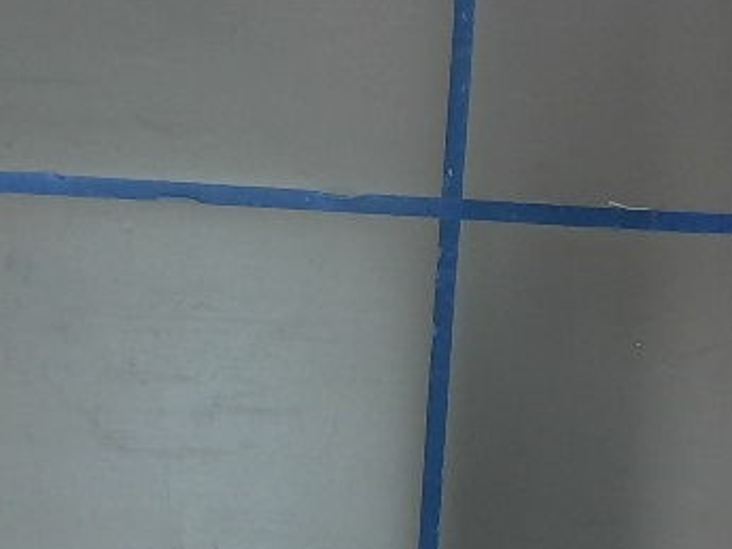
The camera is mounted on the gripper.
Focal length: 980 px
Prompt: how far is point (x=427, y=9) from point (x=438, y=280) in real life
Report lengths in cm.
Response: They're about 13.0cm apart.

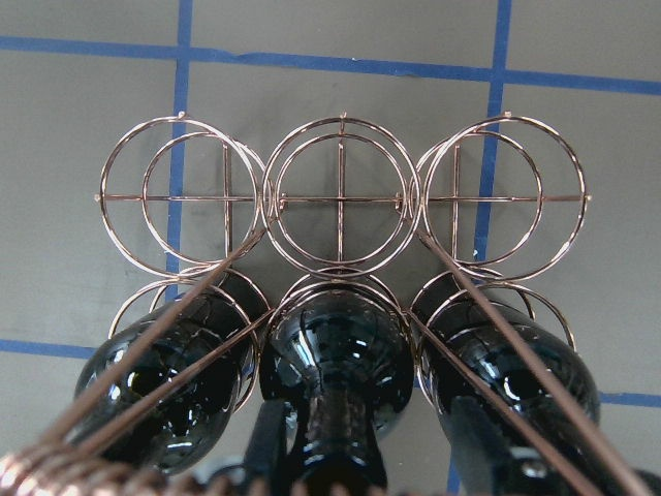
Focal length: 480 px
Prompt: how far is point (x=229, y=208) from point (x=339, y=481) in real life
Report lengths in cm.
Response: They're about 28.6cm apart.

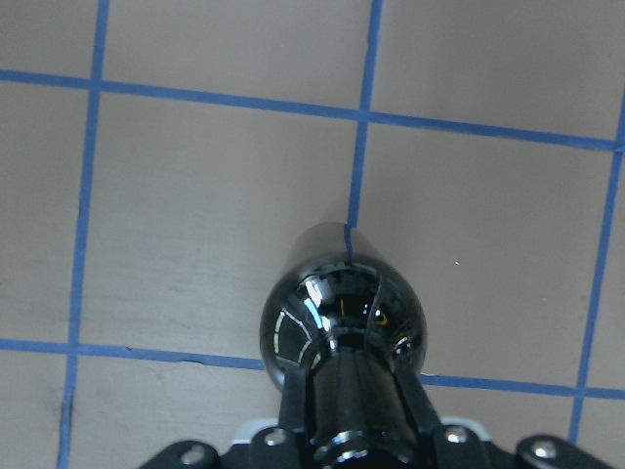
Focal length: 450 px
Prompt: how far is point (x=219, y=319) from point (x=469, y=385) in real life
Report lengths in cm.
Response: They're about 24.6cm apart.

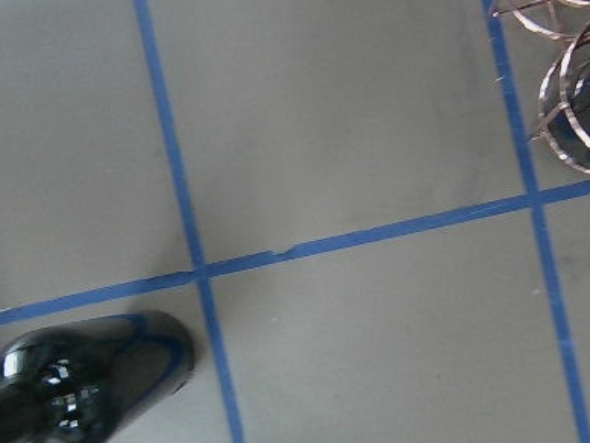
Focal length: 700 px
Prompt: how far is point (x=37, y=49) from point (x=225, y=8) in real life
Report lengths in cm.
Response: They're about 14.2cm apart.

